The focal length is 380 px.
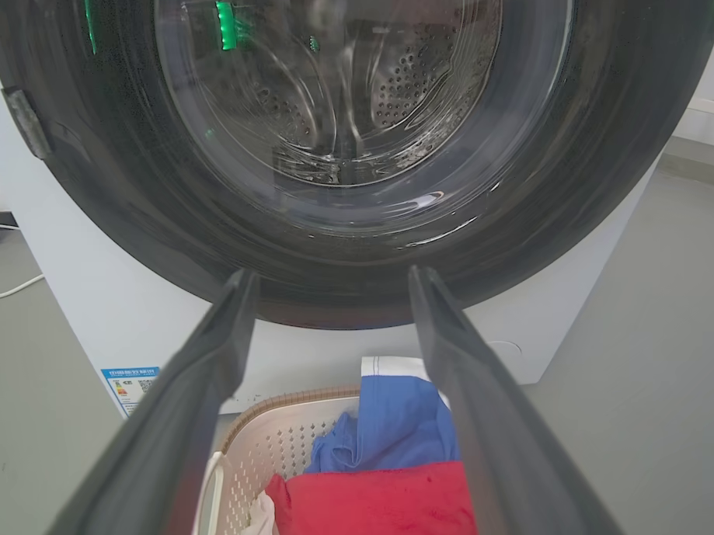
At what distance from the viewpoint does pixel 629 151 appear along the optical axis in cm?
30.4

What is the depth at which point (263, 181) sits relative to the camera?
14.14 inches

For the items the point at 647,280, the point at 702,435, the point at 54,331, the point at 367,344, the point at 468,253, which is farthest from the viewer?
the point at 647,280

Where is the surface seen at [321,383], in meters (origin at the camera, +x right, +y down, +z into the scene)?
(-0.048, 0.153, 0.508)

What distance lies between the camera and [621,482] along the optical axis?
513mm

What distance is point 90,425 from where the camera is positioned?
538 millimetres

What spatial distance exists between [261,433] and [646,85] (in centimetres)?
47.6

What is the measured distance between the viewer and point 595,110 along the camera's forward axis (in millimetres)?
294

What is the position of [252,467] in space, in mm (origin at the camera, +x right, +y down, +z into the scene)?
(-116, 222, 427)

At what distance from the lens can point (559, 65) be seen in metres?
0.294

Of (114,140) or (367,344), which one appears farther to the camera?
(367,344)

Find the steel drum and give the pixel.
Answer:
(402,85)

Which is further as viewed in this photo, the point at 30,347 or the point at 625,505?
the point at 30,347

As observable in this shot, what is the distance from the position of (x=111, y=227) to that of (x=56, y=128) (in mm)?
81

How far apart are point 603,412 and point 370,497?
0.432 m

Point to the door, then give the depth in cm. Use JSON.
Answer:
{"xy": [595, 178], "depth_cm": 32.0}

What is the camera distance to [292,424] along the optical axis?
0.436 meters

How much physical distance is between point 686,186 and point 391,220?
4.560ft

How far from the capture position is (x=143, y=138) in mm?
280
